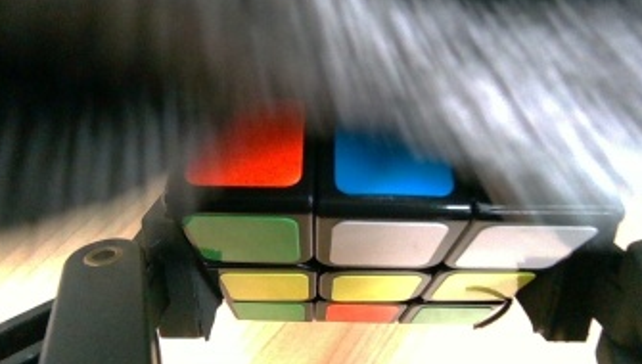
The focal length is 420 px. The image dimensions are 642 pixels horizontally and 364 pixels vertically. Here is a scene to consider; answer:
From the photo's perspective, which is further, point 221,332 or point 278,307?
point 221,332

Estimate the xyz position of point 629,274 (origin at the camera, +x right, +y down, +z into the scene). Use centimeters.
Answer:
(5.0, 1.5, 6.8)

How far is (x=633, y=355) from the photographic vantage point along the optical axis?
6.7cm

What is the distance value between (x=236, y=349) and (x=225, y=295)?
64mm

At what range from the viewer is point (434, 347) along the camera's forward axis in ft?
0.486

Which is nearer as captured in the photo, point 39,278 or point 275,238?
point 275,238

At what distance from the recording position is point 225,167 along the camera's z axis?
66mm

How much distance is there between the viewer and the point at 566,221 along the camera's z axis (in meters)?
0.067

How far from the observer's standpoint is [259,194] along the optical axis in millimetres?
64

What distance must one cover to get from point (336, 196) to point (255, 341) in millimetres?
101

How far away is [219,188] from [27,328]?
0.131ft

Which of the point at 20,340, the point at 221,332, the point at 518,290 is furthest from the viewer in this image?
the point at 221,332

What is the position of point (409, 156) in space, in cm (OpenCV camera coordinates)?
(1.4, -0.4, 6.7)

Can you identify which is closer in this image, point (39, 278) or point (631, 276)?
point (631, 276)

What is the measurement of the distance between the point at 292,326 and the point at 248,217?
9.6 cm

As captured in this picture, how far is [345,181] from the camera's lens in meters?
0.065

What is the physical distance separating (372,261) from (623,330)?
4.2cm

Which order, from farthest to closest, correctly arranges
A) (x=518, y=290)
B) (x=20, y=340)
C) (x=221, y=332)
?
(x=221, y=332)
(x=518, y=290)
(x=20, y=340)

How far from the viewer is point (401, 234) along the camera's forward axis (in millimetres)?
69

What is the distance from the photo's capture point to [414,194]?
2.56 inches

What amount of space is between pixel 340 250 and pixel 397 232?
0.035 feet

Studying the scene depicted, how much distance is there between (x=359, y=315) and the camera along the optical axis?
0.319ft

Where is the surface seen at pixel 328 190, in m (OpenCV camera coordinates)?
(0.001, 0.001, 0.064)
